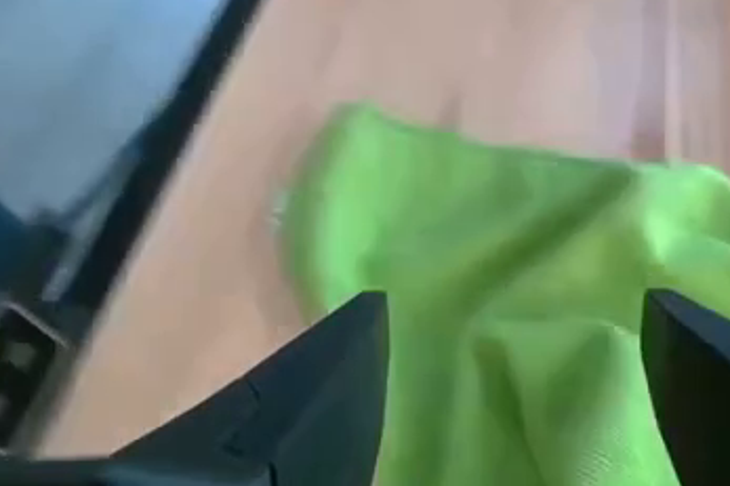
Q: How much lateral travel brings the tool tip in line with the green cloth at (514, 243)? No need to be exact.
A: 2 centimeters to the right to line up with the green cloth.
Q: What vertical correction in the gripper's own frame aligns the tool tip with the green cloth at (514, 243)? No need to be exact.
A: The gripper's vertical error to the green cloth at (514, 243), expressed in its own frame, is 6 centimeters down.
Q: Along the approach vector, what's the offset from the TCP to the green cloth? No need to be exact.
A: Still 17 centimeters.
